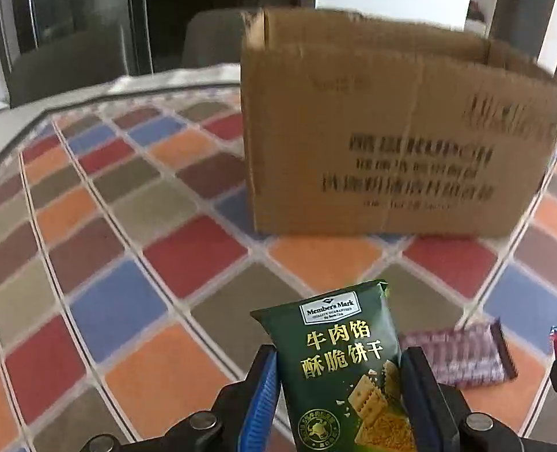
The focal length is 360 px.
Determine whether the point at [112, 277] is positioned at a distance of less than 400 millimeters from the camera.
Yes.
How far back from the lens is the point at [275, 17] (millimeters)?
286 millimeters.
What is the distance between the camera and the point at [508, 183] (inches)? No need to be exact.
9 inches.
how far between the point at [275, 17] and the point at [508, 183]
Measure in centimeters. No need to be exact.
25 centimeters.
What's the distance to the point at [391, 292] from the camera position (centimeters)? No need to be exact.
24 centimeters.
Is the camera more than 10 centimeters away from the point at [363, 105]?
Yes.
